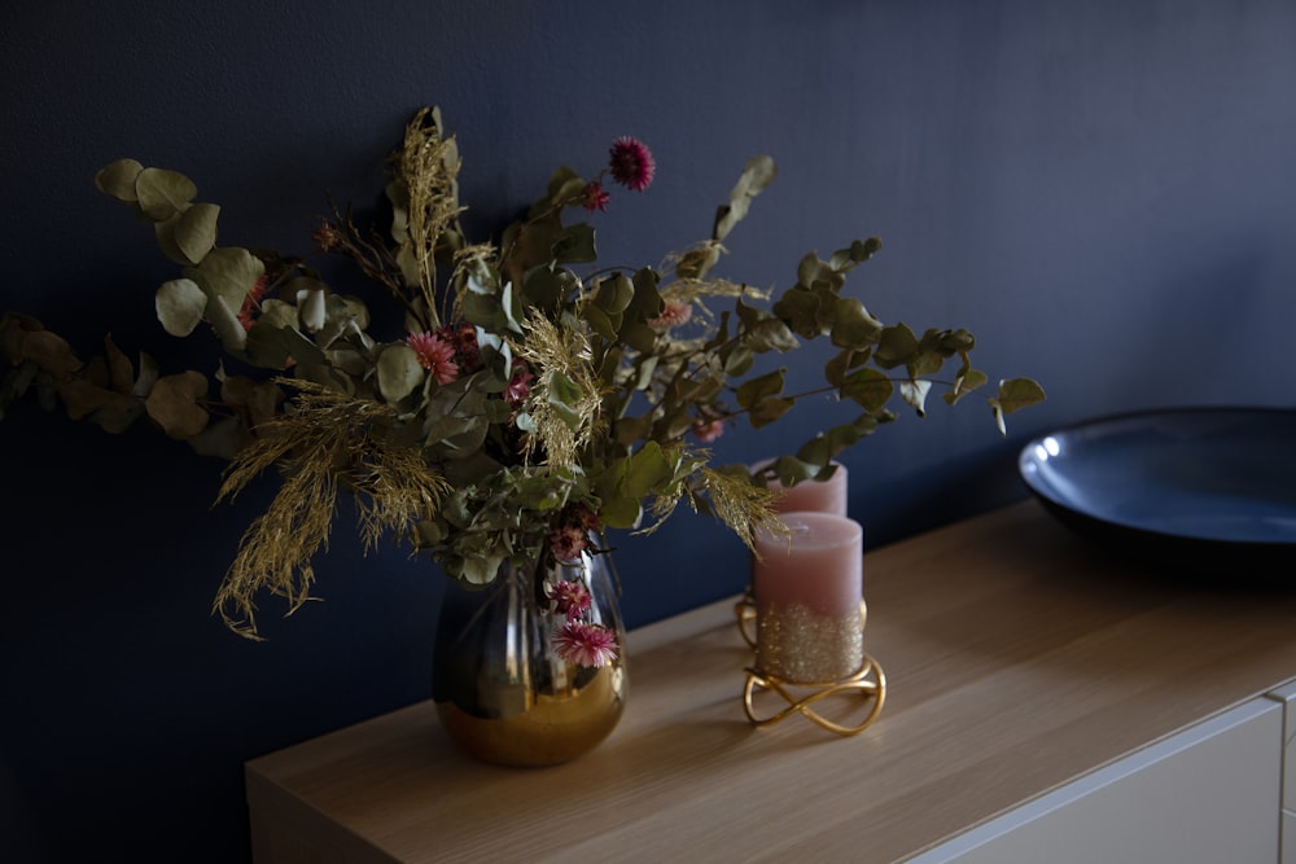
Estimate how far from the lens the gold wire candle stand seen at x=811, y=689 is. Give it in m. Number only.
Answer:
1.41
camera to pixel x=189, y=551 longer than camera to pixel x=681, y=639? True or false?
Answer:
False.
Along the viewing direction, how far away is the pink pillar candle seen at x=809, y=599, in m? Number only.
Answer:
1.35
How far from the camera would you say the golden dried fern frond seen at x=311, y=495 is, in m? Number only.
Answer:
1.26
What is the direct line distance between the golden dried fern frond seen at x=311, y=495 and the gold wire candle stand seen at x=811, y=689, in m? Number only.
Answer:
0.36
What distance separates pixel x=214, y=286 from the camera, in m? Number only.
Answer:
1.16
